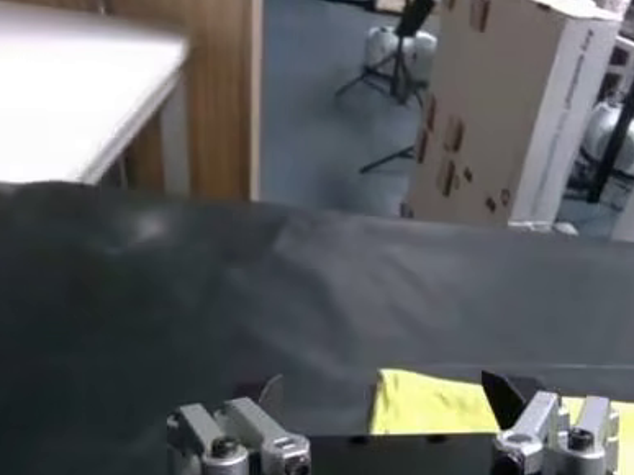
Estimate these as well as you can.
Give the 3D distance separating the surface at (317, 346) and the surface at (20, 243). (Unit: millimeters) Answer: About 208 millimeters.
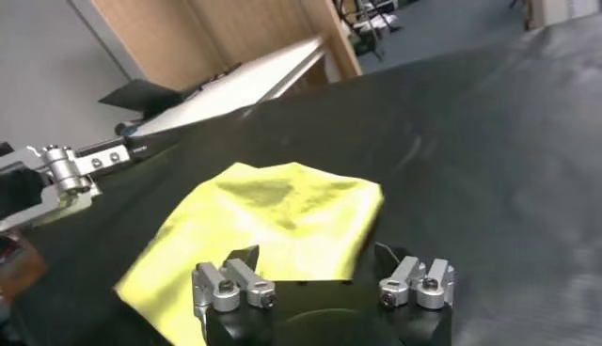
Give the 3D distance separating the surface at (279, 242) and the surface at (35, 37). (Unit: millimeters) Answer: About 4048 millimeters.
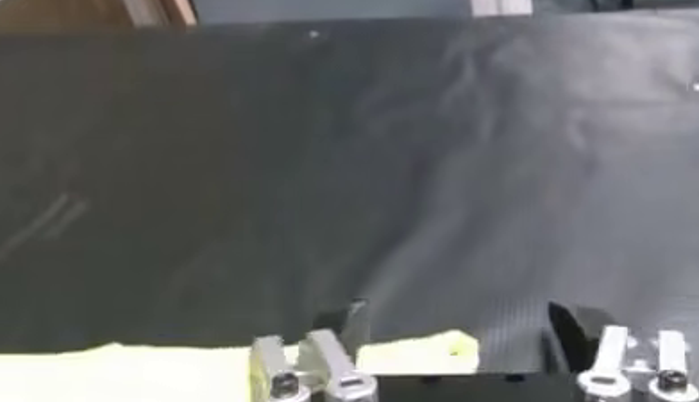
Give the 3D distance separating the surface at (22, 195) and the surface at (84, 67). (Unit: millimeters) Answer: About 168 millimeters.
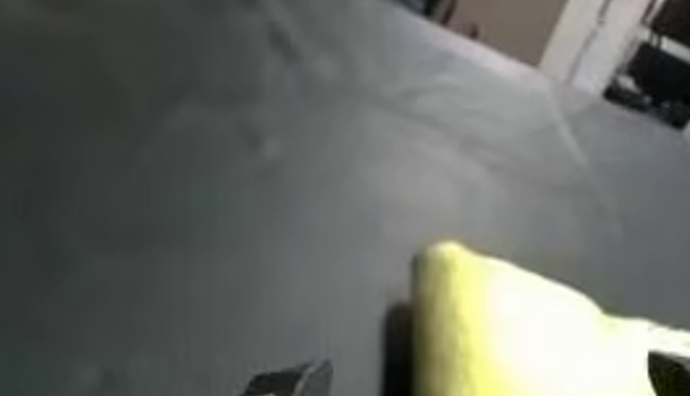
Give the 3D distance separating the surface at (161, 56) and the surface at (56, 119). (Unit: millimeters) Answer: About 80 millimeters.
